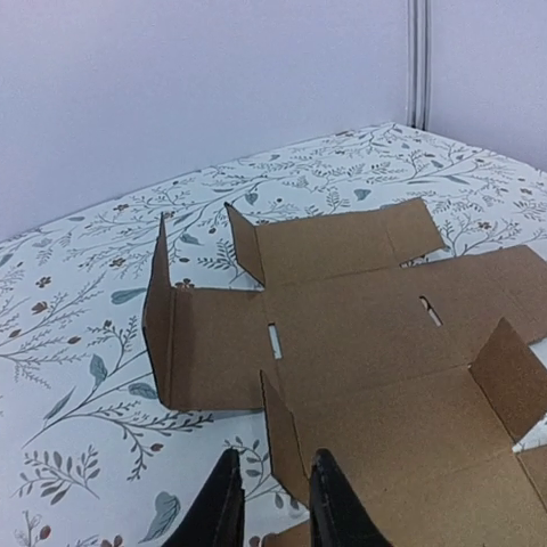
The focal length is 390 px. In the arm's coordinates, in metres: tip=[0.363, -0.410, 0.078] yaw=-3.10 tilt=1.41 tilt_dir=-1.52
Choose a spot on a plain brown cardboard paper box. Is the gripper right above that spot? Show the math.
Plain brown cardboard paper box: pixel (374, 382)
Where the gripper would land: (287, 543)
Error right in the image ≈ 0.050 m
Error up in the image ≈ 0.086 m
Image right, in the arm's axes = (cos(yaw), sin(yaw)) = (cos(-3.10), sin(-3.10)) = (-0.999, -0.042)
Image up, in the arm's axes = (-sin(yaw), cos(yaw)) = (0.042, -0.999)
Move = error right · image right + error up · image up = 0.050 · (-0.999, -0.042) + 0.086 · (0.042, -0.999) = (-0.046, -0.088) m
Target = tip + move = (0.363, -0.410) + (-0.046, -0.088) = (0.317, -0.498) m
Distance to move = √((-0.046)² + (-0.088)²) = 0.099 m
Lined up (within 0.02 m)? 0.099 ≥ 0.02, so no
